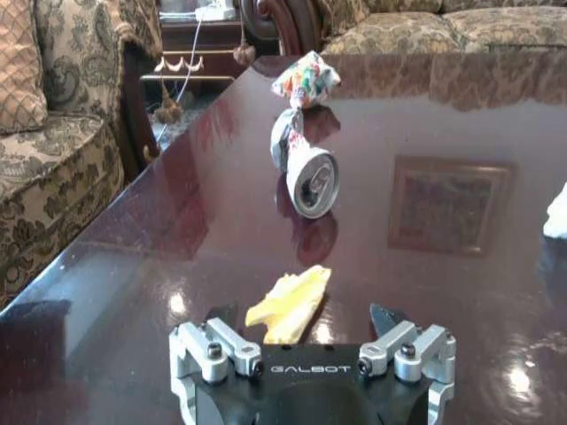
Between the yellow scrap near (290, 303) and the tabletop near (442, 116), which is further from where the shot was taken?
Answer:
The tabletop is deeper.
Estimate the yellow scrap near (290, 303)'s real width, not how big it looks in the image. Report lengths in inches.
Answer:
I'd put it at 1.5 in.
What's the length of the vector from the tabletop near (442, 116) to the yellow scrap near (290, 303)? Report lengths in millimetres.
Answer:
Best guess: 367 mm.
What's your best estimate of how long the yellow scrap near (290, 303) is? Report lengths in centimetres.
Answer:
6.9 cm, roughly.
